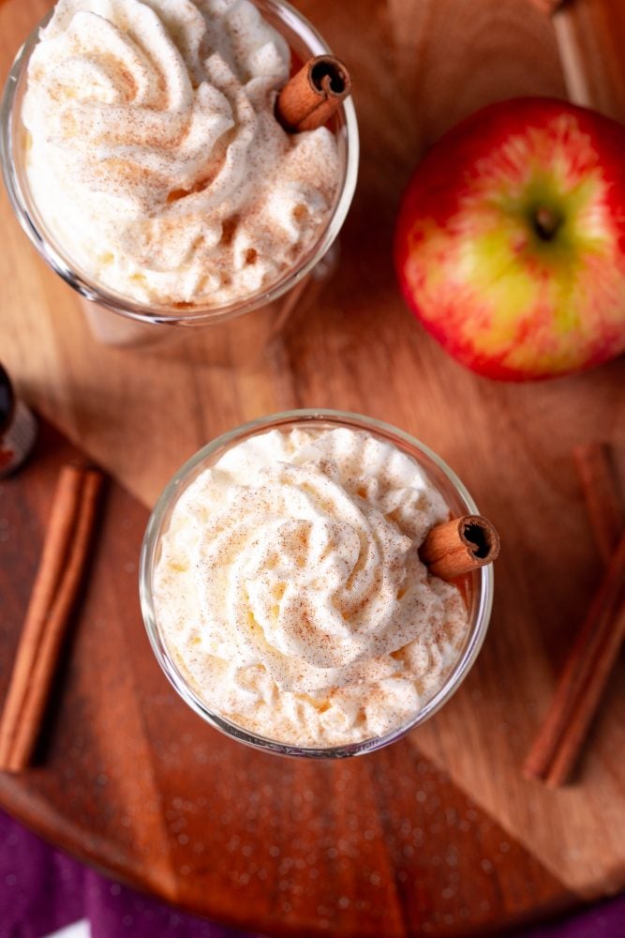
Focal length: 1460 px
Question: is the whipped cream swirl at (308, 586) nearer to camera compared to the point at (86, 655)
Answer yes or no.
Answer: Yes

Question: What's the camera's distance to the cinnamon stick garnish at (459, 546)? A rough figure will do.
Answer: 32 cm

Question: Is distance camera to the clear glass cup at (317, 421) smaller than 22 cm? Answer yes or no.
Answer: No

